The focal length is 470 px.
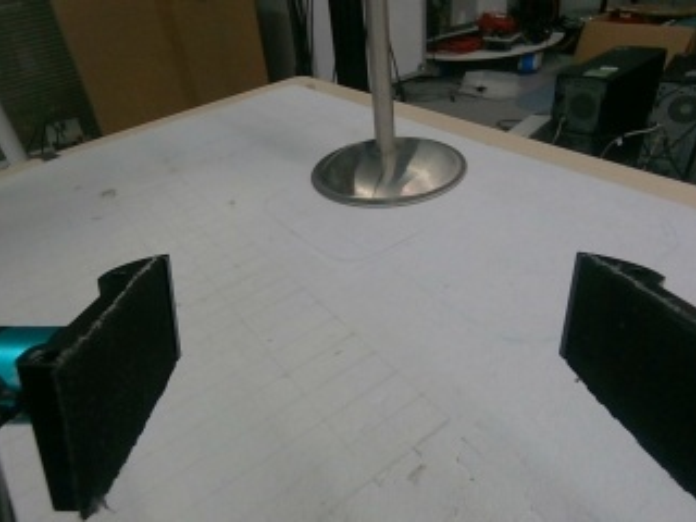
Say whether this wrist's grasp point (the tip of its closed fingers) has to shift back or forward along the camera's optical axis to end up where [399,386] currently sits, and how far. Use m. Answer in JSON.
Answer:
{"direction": "forward", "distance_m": 0.135}

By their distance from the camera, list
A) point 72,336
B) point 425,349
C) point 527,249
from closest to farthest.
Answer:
point 72,336 → point 425,349 → point 527,249

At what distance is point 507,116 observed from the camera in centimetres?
242.2

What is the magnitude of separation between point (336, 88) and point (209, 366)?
564 millimetres

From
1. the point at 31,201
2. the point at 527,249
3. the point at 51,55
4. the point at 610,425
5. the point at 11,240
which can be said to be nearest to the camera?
the point at 610,425

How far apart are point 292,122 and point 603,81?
131.1 centimetres

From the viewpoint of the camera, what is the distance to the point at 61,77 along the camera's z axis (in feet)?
7.76

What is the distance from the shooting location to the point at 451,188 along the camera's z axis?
41.3 cm

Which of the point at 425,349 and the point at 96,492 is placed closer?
the point at 96,492

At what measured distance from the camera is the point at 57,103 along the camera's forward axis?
2.41 meters

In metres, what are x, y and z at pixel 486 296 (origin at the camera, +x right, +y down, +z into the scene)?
(0.085, 0.022, 0.297)

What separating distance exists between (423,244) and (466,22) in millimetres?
3356

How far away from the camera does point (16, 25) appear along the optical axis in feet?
7.11

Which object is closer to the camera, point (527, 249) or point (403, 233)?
point (527, 249)

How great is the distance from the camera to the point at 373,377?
254 mm

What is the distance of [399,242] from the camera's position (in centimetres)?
35.6

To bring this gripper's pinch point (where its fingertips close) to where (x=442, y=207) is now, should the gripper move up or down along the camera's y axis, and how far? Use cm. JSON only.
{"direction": "up", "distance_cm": 5.0}

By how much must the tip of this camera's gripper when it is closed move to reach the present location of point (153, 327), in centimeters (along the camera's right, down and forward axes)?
(-3.7, 0.6, -2.8)

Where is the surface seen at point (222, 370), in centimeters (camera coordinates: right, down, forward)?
(-7.2, 6.3, 26.8)

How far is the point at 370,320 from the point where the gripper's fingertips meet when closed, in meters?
0.18

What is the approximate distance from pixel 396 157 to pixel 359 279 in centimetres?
17.4

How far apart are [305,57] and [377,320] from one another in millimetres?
1608

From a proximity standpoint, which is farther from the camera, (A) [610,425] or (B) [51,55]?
(B) [51,55]

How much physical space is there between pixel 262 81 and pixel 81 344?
91.27 inches

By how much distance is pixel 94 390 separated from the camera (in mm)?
65

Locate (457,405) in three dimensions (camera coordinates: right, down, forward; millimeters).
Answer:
(53, 71, 235)

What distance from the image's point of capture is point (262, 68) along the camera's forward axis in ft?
7.08
